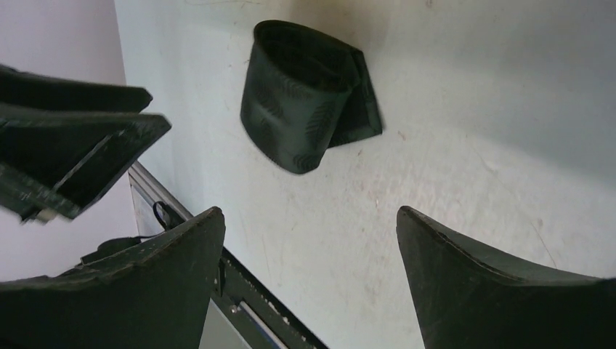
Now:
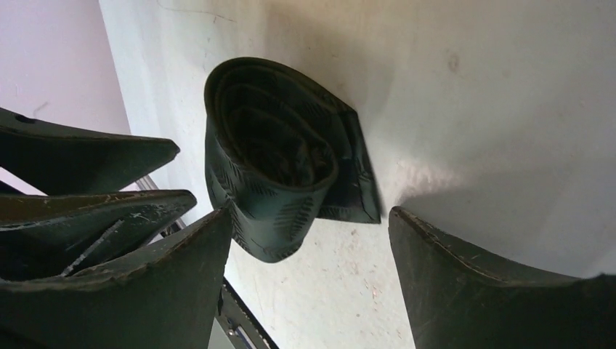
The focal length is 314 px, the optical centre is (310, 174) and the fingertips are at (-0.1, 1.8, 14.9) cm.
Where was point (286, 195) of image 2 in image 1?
[319, 96]
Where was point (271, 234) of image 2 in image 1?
[302, 140]
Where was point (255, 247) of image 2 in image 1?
[286, 156]
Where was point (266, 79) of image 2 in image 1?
[293, 37]
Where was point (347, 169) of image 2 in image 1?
[356, 94]
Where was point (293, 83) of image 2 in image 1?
[314, 37]
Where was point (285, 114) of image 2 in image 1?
[308, 62]
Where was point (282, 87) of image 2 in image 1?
[305, 42]
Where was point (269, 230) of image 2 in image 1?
[301, 136]
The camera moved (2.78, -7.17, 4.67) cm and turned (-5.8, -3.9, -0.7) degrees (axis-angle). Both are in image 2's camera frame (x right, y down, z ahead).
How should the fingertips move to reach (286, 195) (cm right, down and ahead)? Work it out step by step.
In image 1: (319, 96)
Lens distortion: small
Without the rotation = (319, 96) rotated by (5.8, 3.9, 0.7) degrees = (342, 61)
Shift in y = 61 - 195 = -134 px
Pixels from centre = 61 - 174 = -113 px
Depth = (focal length * move down - pixels from centre * move ahead) / shift = (314 * (-7.17) - (-113) * 4.67) / (-134) = (-2251.38 - (-527.71)) / (-134) = -1723.67 / (-134) = 12.9 cm
Right of the camera = (x - centre x) * depth / focal length = (286 - 310) * 12.9 / 314 = -1.0 cm
Down from the camera = (y - centre y) * depth / focal length = (195 - 174) * 12.9 / 314 = 0.9 cm
From the fingertips = (right, down, depth) - fingertips = (-1.0, 0.9, 12.9) - (-0.1, 1.8, 14.9) = (-0.9, -0.9, -2.0) cm
Between the fingers? no
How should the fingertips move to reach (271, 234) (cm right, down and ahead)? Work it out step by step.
In image 1: (302, 140)
Lens distortion: small
Without the rotation = (302, 140) rotated by (5.8, 3.9, 0.7) degrees = (324, 107)
Shift in y = 107 - 234 = -127 px
Pixels from centre = 107 - 174 = -67 px
Depth = (focal length * move down - pixels from centre * move ahead) / shift = (314 * (-7.17) - (-67) * 4.67) / (-127) = (-2251.38 - (-312.89)) / (-127) = -1938.49 / (-127) = 15.3 cm
Right of the camera = (x - centre x) * depth / focal length = (271 - 310) * 15.3 / 314 = -1.9 cm
Down from the camera = (y - centre y) * depth / focal length = (234 - 174) * 15.3 / 314 = 2.9 cm
From the fingertips = (right, down, depth) - fingertips = (-1.9, 2.9, 15.3) - (-0.1, 1.8, 14.9) = (-1.8, 1.1, 0.4) cm
Between the fingers? yes
